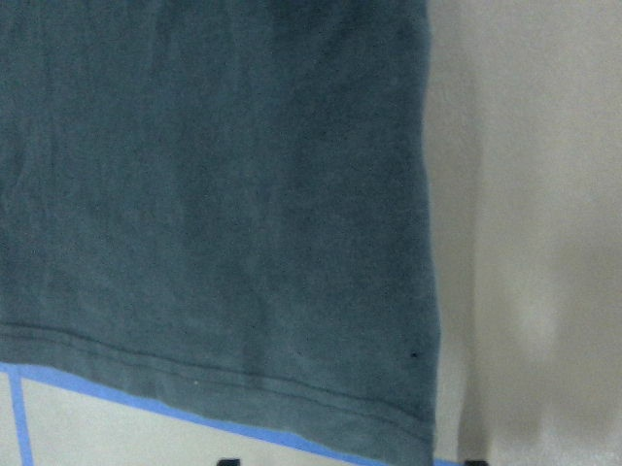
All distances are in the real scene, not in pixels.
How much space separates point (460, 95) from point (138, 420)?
0.196m

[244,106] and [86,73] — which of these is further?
[86,73]

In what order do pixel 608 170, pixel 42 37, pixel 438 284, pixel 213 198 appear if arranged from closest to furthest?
pixel 608 170 → pixel 438 284 → pixel 213 198 → pixel 42 37

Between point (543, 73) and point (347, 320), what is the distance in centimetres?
9.5

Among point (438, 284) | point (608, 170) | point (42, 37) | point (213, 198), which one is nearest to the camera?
point (608, 170)

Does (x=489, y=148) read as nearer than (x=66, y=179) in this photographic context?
Yes

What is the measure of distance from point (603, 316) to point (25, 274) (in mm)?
239

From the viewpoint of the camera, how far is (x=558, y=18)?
0.119 m

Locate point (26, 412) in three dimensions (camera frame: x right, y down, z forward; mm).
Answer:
(-157, 99, 245)

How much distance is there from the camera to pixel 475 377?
0.472 ft

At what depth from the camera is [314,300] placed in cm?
15.7

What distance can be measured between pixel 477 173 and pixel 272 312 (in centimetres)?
8.6

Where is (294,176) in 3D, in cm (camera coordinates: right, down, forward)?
(-0.6, -1.9, 15.5)

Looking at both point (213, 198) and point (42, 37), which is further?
point (42, 37)

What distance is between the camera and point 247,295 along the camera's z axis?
0.171 m

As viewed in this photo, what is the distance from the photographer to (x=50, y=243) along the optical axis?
209 millimetres

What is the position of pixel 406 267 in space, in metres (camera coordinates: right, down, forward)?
(0.031, 0.012, 0.145)

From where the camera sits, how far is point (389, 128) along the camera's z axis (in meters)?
0.141

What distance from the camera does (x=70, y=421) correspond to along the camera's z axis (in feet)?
0.760

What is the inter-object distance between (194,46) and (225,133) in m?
0.034

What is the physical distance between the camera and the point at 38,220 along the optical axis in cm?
20.9

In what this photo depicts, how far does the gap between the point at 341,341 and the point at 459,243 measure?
0.170 feet

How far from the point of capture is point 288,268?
160 millimetres
